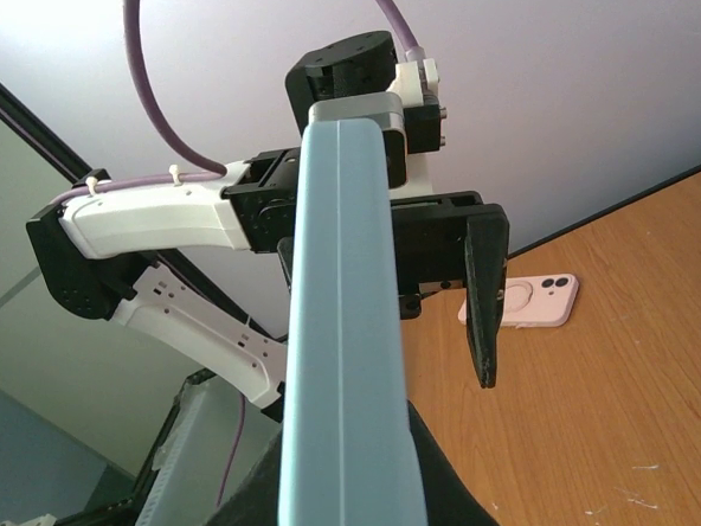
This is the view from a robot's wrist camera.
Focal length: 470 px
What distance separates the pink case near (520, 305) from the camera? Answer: It's 0.587 m away.
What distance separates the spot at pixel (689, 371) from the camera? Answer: It's 0.415 m away.
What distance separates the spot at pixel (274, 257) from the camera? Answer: It's 0.828 m away.
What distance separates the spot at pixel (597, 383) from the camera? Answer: It's 0.461 m away.
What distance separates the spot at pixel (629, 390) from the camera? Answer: It's 0.436 m away.
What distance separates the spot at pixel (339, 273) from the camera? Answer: It's 0.072 m away.
